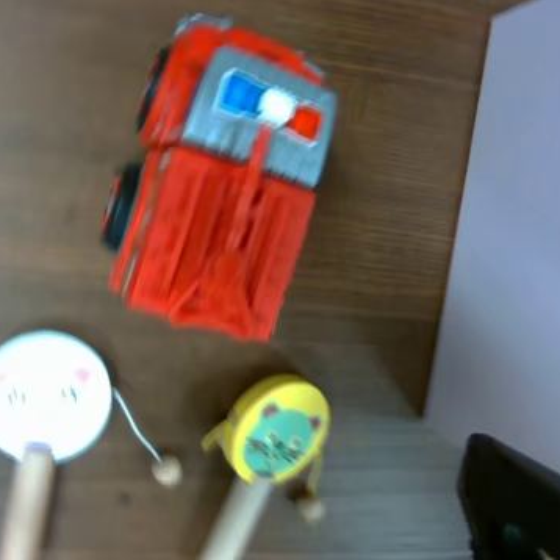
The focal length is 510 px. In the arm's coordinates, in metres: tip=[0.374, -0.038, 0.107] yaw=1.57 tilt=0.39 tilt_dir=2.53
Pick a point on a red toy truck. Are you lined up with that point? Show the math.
Red toy truck: at (208, 208)
Going straight down, the gripper lands at: (153, 321)
Offset right in the picture ≈ 0.009 m
Offset up in the picture ≈ 0.046 m
Picture right, in the arm's axes = (cos(yaw), sin(yaw)) = (cos(1.57), sin(1.57)) = (0.001, 1.000)
Picture up, in the arm's axes = (-sin(yaw), cos(yaw)) = (-1.000, 0.001)
Move = offset right · picture right + offset up · picture up = 0.009 · (0.001, 1.000) + 0.046 · (-1.000, 0.001) = (-0.046, 0.009) m
Target = tip + move = (0.374, -0.038) + (-0.046, 0.009) = (0.328, -0.029) m
Length of the move = √((-0.046)² + 0.009²) = 0.047 m
Lined up (within 0.02 m)? 0.047 ≥ 0.02, so no
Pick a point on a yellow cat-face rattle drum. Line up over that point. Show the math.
Yellow cat-face rattle drum: at (271, 435)
Going straight down, the gripper lands at: (153, 321)
Offset right in the picture ≈ 0.047 m
Offset up in the picture ≈ -0.048 m
Picture right, in the arm's axes = (cos(yaw), sin(yaw)) = (cos(1.57), sin(1.57)) = (0.001, 1.000)
Picture up, in the arm's axes = (-sin(yaw), cos(yaw)) = (-1.000, 0.001)
Move = offset right · picture right + offset up · picture up = 0.047 · (0.001, 1.000) + (-0.048) · (-1.000, 0.001) = (0.048, 0.047) m
Target = tip + move = (0.374, -0.038) + (0.048, 0.047) = (0.422, 0.009) m
Length of the move = √(0.048² + 0.047²) = 0.067 m
Lined up before the move (within 0.02 m)? 0.067 ≥ 0.02, so no
